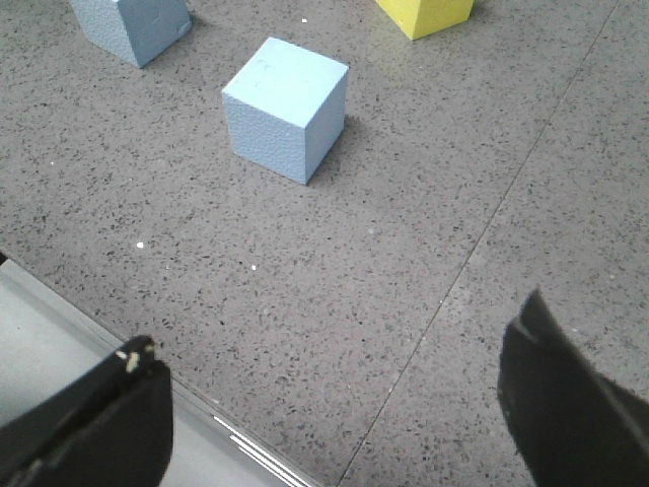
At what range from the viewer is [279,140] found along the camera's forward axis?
31.6 cm

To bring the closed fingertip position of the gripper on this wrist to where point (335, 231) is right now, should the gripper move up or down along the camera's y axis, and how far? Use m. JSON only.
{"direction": "up", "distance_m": 0.032}

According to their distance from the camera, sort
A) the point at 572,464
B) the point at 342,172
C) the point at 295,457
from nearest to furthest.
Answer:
1. the point at 572,464
2. the point at 295,457
3. the point at 342,172

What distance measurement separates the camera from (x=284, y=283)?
0.307 m

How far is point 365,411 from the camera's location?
27.1 centimetres

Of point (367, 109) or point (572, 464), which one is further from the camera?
point (367, 109)

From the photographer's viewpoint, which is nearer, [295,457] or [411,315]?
[295,457]

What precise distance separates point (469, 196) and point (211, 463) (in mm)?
230

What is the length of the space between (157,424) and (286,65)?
0.844 feet

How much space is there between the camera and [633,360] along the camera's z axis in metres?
0.290

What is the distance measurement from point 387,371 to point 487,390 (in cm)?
5.5

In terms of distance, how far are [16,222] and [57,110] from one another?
98 mm

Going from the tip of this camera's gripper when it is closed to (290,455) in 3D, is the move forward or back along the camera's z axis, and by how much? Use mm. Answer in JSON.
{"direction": "forward", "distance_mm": 142}

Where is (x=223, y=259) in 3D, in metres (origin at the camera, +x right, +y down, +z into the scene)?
(-0.061, 0.017, 0.314)

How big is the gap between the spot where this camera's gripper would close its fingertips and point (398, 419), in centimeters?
17.1

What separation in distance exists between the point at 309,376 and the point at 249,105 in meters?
0.163

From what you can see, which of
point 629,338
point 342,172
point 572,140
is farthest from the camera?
point 572,140

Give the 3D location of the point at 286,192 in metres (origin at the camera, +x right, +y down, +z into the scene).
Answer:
(-0.024, -0.027, 0.342)

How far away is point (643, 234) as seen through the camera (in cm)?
33.5

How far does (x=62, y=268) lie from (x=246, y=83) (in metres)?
0.160

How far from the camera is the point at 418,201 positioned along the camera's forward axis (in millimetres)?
342

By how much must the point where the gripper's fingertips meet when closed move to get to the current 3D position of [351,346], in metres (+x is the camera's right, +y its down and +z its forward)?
(0.015, 0.034, 0.172)

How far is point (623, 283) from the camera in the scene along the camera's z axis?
31.5 centimetres

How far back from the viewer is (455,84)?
1.314 ft

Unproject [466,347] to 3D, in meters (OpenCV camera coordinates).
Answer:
(0.085, 0.067, 0.291)

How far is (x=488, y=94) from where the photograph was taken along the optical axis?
1.300 ft
